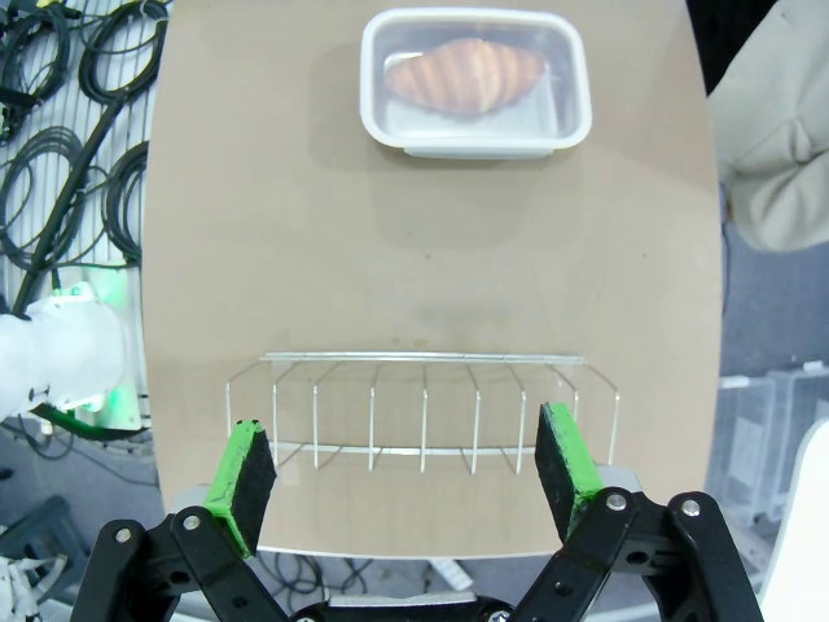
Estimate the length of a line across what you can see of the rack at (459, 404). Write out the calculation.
Physical size ~ 11.4 cm
Edge pixels: (421, 472), (423, 353)
Size in pixels = sqrt((423 - 421)**2 + (472 - 353)**2) = 119 px
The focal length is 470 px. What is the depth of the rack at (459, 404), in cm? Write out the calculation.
Distance = focal length * physical size / size in pixels = 470 * 11.4 / 119 = 45.0 cm
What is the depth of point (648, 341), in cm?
42.3
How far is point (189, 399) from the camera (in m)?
0.439
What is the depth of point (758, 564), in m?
0.586
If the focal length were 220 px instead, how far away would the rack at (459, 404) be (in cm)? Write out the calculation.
Distance = focal length * physical size / size in pixels = 220 * 11.4 / 119 = 21.1 cm
